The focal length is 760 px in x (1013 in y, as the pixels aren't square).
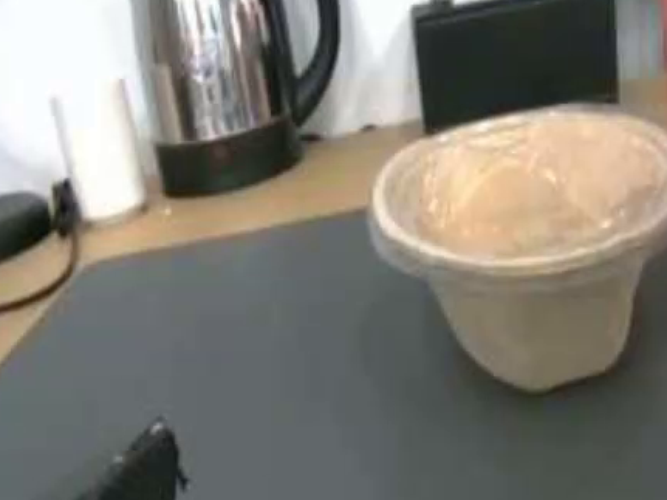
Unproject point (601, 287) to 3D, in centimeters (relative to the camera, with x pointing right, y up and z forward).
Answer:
(10.9, -1.2, 30.2)

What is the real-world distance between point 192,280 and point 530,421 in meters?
0.322

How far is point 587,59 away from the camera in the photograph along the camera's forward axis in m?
0.755

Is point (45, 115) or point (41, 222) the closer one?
point (41, 222)

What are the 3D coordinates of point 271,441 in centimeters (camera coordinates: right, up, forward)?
(-2.9, -6.9, 36.1)

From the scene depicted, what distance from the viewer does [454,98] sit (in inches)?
30.22

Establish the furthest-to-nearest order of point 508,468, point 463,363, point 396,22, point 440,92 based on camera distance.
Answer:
point 396,22, point 440,92, point 463,363, point 508,468

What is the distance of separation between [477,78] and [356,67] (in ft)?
0.589

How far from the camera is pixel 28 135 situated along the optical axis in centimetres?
95.2

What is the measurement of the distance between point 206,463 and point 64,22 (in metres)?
0.663

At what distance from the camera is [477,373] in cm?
37.2

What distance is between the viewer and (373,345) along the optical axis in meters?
0.421

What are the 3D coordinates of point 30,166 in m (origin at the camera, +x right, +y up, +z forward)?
(-0.360, 0.071, 0.961)

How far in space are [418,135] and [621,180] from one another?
0.457m

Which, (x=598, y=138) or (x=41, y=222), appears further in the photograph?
(x=41, y=222)

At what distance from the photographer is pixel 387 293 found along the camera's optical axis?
48.1cm

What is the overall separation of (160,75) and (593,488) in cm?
59.4

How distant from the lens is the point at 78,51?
922mm

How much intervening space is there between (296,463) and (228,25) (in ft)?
1.591

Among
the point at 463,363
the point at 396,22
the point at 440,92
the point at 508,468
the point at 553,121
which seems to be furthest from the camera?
the point at 396,22

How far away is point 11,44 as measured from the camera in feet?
3.041

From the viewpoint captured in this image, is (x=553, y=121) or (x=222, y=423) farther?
(x=553, y=121)

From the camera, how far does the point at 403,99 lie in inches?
35.41
